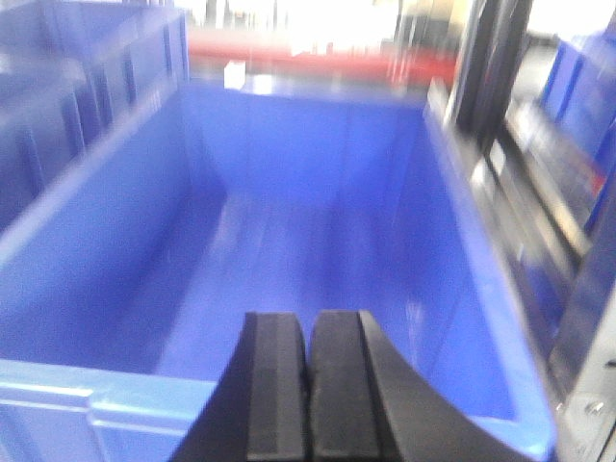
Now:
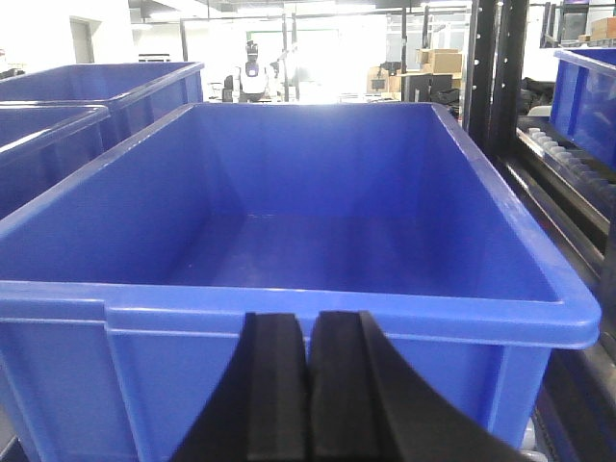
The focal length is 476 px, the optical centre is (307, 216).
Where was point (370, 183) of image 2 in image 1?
[354, 177]
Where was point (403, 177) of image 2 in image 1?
[388, 174]
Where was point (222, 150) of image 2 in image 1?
[207, 133]
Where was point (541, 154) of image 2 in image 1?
[528, 140]
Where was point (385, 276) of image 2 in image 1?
[361, 284]
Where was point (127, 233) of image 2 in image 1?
[107, 243]
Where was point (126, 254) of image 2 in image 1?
[106, 264]
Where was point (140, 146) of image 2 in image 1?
[121, 149]
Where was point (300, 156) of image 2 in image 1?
[287, 145]
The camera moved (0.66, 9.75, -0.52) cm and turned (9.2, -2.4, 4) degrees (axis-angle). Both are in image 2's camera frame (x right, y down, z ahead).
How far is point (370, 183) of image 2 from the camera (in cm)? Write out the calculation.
Same point in image 1: (354, 177)
Lens distortion: small
With the camera's turn undone = (354, 177) rotated by (-9.2, 2.4, -4) degrees = (374, 250)
Disparity in y = 250 − 183 = 67 px
Pixels from centre = 250 − 216 = 34 px
Depth = (focal length × move down − pixels from centre × move ahead) ÷ disparity = (476 × 9.75 − 34 × (-0.52)) ÷ 67 = (4641 − (-17.68)) ÷ 67 = 4658.68 ÷ 67 = 69.5 cm
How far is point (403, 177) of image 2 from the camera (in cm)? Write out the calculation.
Same point in image 1: (388, 174)
Lens distortion: small
With the camera's turn undone = (388, 174) rotated by (-9.2, 2.4, -4) degrees = (408, 244)
Disparity in y = 244 − 177 = 67 px
Pixels from centre = 244 − 216 = 28 px
Depth = (focal length × move down − pixels from centre × move ahead) ÷ disparity = (476 × 9.75 − 28 × (-0.52)) ÷ 67 = (4641 − (-14.56)) ÷ 67 = 4655.56 ÷ 67 = 69.5 cm
